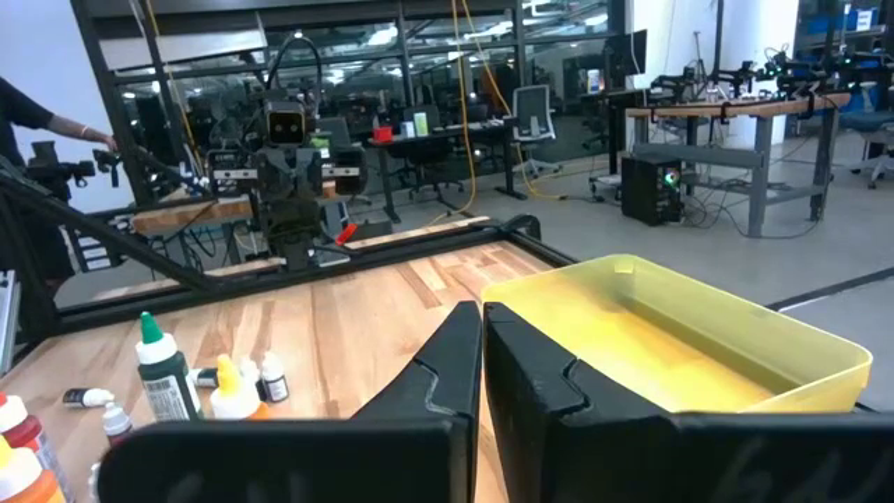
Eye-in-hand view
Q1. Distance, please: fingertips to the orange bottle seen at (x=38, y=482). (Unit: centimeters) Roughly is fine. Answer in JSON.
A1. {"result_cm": 30}

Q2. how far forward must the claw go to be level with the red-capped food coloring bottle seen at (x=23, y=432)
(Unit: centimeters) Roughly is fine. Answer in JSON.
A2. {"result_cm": 15}

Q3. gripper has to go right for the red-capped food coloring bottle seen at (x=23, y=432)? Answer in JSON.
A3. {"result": false}

